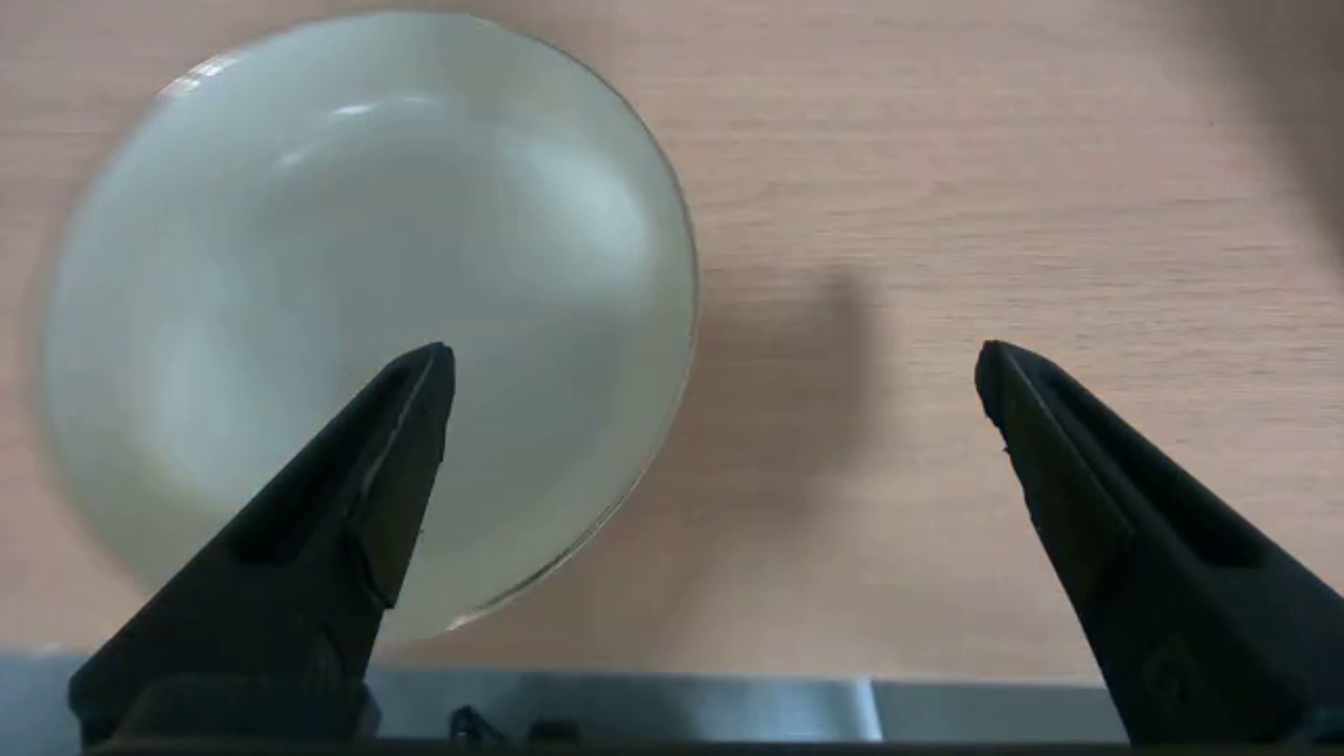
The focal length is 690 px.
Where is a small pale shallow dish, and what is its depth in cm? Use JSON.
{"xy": [360, 316], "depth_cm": 17.1}
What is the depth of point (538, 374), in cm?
16.5
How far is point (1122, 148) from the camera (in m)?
0.18
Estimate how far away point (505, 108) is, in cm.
17.7
